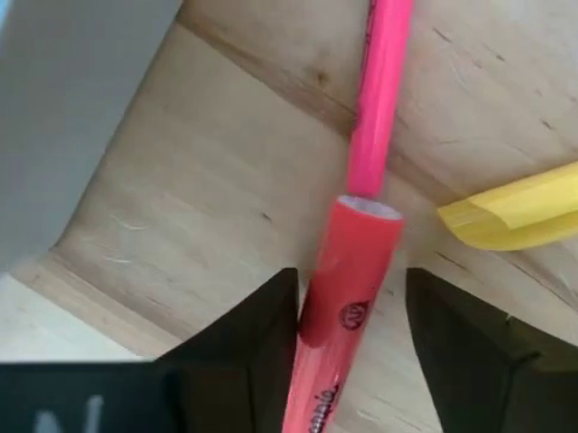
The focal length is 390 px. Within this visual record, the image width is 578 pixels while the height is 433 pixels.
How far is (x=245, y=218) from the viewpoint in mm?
110

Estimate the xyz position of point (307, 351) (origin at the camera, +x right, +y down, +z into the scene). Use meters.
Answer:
(0.005, 0.035, 0.100)

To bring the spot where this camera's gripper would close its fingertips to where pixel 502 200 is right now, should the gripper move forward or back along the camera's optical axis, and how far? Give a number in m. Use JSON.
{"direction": "back", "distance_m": 0.020}

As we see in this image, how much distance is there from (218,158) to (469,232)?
68 mm

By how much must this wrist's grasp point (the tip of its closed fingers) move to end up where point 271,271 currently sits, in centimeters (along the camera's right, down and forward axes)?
(-2.4, -0.4, 0.4)

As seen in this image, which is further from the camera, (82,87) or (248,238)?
(248,238)

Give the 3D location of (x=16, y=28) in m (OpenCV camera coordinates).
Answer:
(-0.038, -0.026, 0.057)

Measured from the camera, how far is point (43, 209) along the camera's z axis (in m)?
0.098

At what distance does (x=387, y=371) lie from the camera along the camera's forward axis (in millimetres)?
115

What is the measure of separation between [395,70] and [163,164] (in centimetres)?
6.5

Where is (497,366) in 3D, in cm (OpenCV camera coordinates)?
(3.3, 2.4, 5.9)

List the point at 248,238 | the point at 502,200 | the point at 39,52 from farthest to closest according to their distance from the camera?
the point at 248,238
the point at 502,200
the point at 39,52

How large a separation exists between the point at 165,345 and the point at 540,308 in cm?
11.2

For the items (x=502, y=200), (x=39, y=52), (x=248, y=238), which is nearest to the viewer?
(x=39, y=52)

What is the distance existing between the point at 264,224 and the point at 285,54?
4.4 cm

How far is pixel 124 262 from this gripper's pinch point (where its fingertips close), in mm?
68

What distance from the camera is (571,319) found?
0.103m

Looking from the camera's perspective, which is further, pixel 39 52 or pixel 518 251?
pixel 518 251

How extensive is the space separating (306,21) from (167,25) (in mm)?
34

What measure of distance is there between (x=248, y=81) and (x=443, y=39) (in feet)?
0.160

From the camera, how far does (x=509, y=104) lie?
0.092 meters

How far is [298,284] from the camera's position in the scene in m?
0.103

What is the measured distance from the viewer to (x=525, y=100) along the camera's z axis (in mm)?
91

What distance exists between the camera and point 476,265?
4.05 inches

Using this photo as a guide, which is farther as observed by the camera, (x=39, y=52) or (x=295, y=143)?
(x=295, y=143)

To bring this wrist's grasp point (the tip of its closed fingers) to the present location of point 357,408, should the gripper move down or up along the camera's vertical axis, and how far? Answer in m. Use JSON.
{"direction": "down", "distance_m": 0.040}

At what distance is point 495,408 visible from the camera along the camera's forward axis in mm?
60
